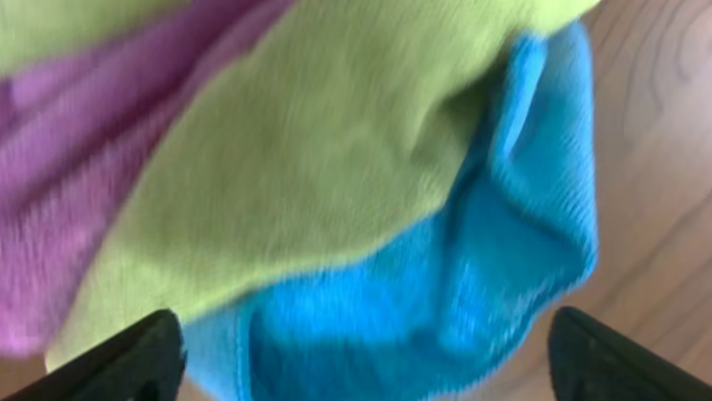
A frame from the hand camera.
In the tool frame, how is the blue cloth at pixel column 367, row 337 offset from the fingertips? 0.1 inches right; 1.8 inches down; 1.9 inches forward
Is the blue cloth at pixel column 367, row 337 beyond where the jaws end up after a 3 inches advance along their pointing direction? No
